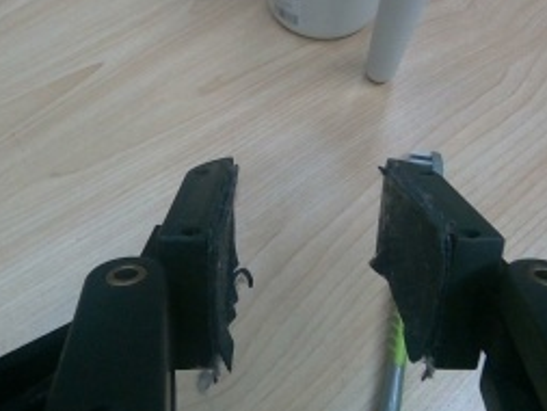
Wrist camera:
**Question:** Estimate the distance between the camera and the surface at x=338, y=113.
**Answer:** It's about 0.256 metres away.

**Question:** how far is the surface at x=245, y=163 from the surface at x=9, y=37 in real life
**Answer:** Best guess: 0.172 metres.

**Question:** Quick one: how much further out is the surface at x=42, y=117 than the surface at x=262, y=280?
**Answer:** Roughly 0.037 metres farther from the camera.

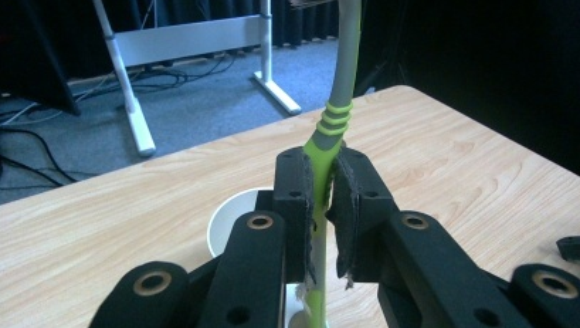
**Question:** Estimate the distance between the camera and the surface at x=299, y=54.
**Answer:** It's about 2.222 metres away.

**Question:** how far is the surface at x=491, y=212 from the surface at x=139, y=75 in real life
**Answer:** Best guess: 1.993 metres.

